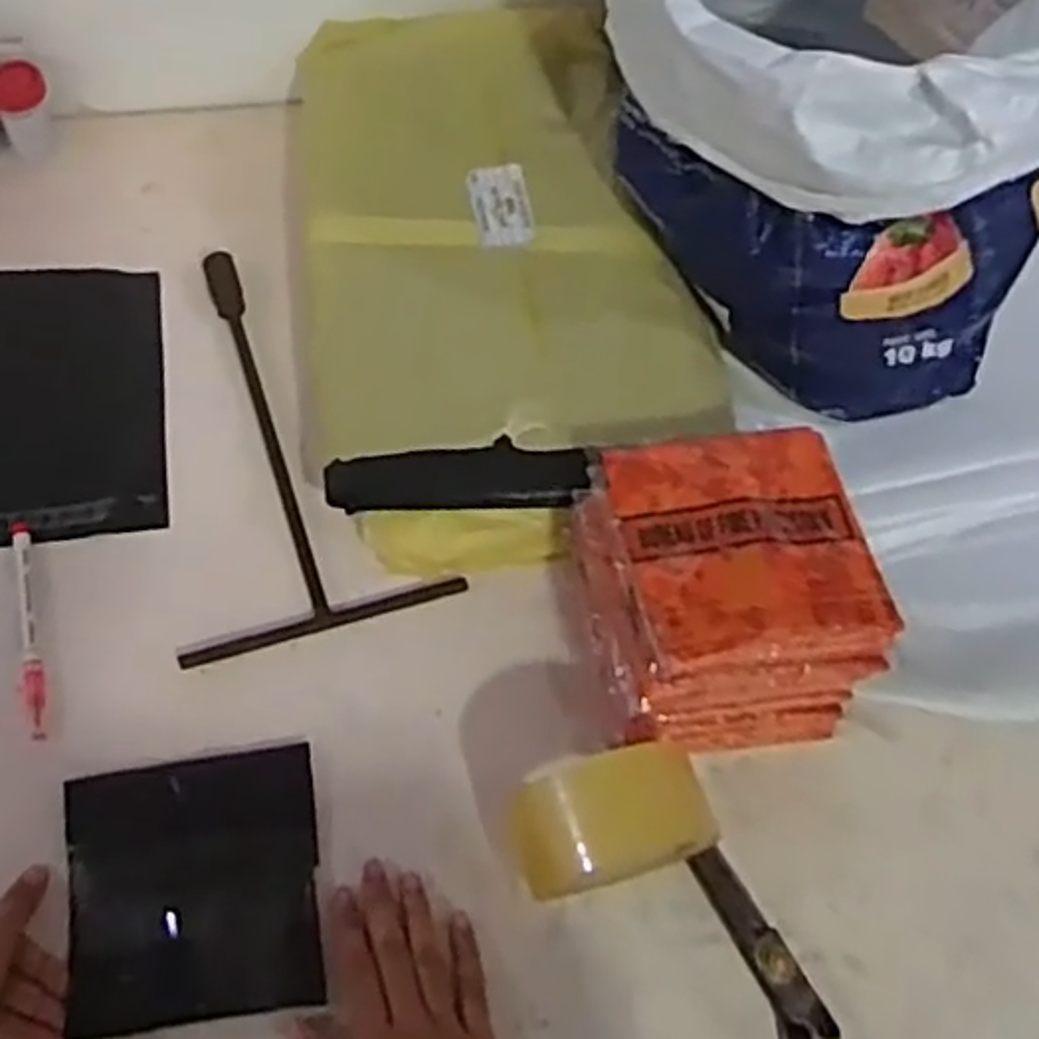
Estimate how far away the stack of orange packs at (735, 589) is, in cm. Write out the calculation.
Edge pixels: (579, 597), (893, 597)
True span ≈ 17.7 cm
Span in pixels = 893 - 579 = 314 px
Focal length ≈ 1110 px
Distance from the camera = focal length * true span / span in pixels = 1110 * 17.7 / 314 = 62.6 cm
